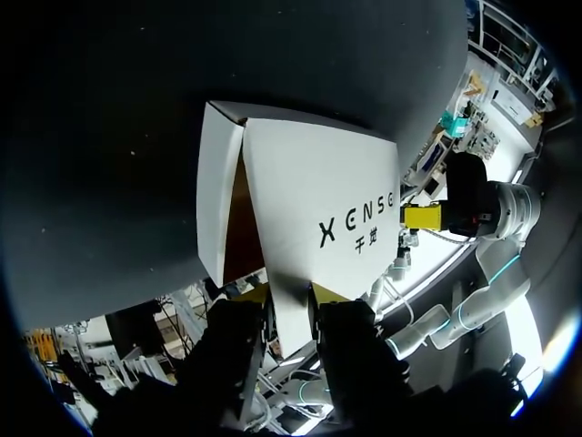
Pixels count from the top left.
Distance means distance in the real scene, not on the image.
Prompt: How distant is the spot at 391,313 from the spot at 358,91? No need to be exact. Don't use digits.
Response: five thousand eight hundred eighty-five millimetres

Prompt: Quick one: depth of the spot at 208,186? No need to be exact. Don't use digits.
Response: ninety-nine millimetres

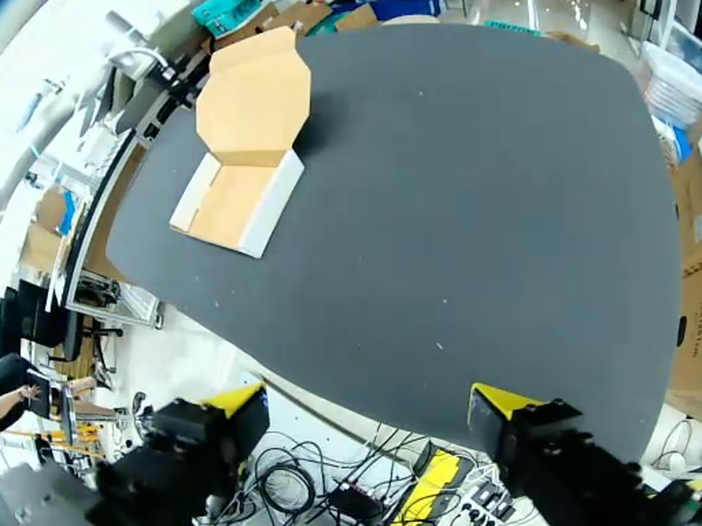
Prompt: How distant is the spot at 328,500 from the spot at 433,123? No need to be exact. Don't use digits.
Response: one thousand one hundred forty-seven millimetres

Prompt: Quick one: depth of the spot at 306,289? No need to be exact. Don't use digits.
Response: three hundred twenty-five millimetres

